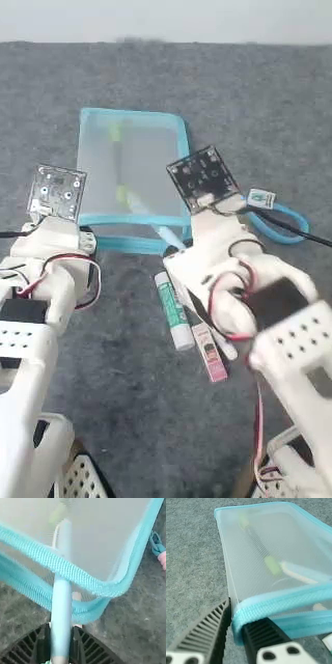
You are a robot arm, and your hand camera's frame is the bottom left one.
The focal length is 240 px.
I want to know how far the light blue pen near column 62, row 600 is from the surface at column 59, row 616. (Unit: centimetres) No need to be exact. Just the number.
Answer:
1
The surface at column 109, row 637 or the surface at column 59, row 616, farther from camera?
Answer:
surface at column 109, row 637
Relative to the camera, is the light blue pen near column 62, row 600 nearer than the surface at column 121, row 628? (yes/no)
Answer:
yes
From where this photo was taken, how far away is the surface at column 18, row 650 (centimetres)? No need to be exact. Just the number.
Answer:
11
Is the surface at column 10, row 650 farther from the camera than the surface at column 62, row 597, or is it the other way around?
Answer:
surface at column 62, row 597
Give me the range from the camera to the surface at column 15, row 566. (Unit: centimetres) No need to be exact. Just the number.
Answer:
18
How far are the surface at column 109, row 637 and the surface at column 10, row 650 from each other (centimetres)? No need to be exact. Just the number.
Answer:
13
